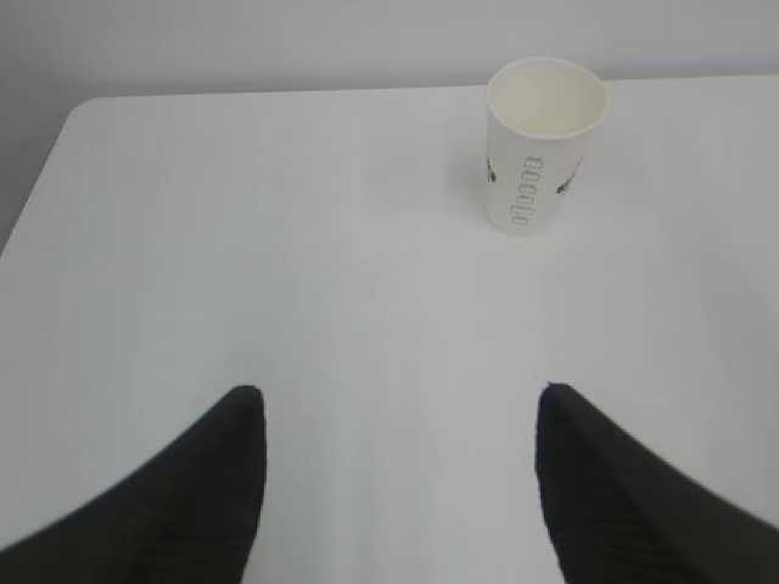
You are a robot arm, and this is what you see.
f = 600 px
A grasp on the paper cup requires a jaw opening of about seven centimetres.
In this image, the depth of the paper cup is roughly forty-seven centimetres.
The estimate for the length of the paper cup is thirteen centimetres.
